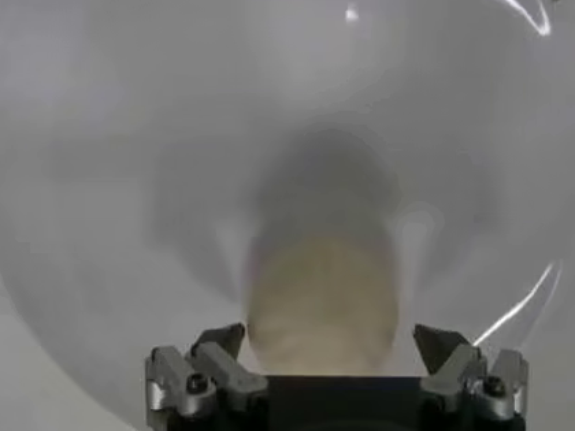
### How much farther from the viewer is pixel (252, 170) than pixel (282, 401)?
~0.104 meters

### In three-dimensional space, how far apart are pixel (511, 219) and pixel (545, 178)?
~0.031 meters

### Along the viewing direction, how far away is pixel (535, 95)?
~0.255 meters

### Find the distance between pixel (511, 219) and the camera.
~0.258 meters

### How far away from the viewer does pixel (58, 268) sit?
~0.250 meters

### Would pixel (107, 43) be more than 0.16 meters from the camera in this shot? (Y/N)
Y

